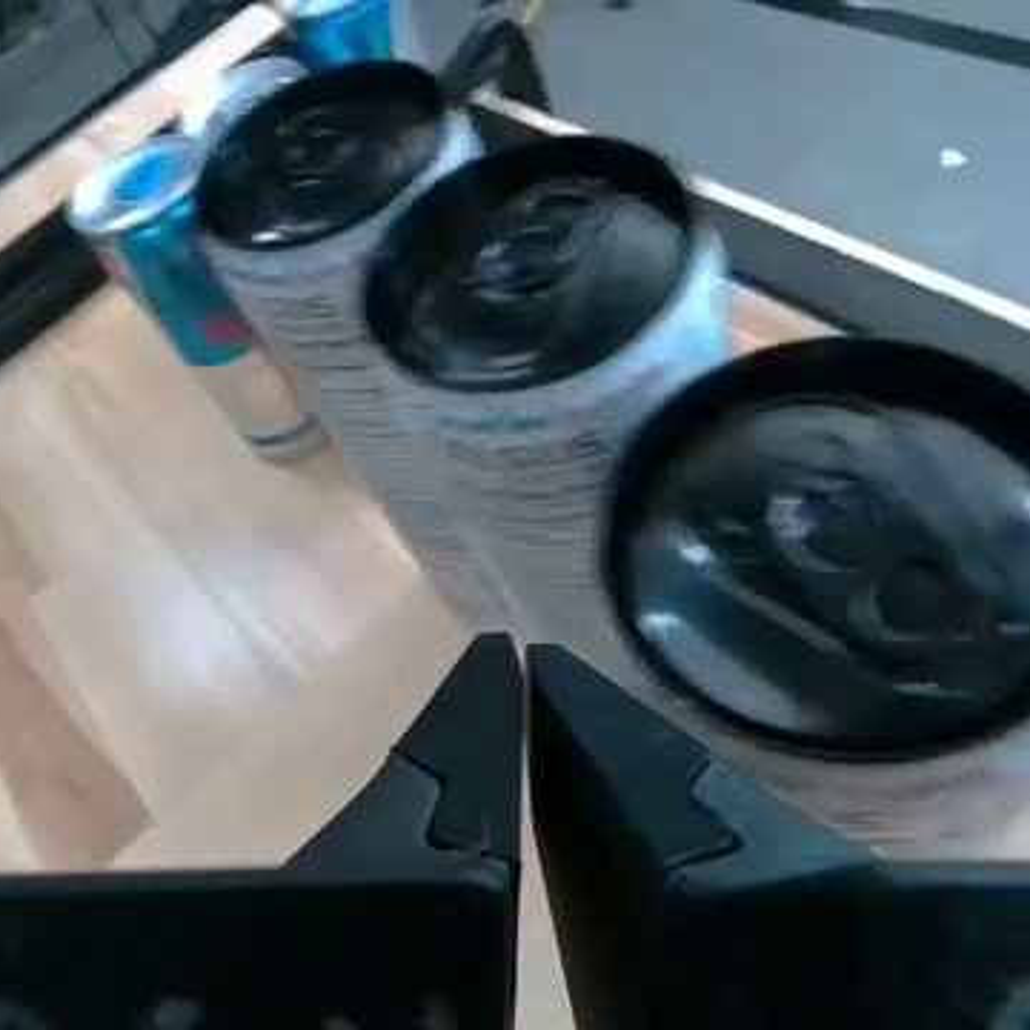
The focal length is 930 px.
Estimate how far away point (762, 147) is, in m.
1.68
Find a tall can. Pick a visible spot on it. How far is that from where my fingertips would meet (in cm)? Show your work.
Where the fingertips would meet: at (543, 674), depth ≈ 10.9 cm
Tall can: at (545, 284), depth ≈ 14.3 cm
Ahead = object depth - fingertip depth = 14.3 - 10.9 = 3.4 cm
Right of the fingertips ≈ 0.4 cm
Down from the fingertips ≈ -5.4 cm
Total distance = √(ahead² + right² + down²) = √(3.4² + 0.4² + (-5.4)²) = 6.4 cm
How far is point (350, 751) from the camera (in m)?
0.29
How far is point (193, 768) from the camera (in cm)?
35.1
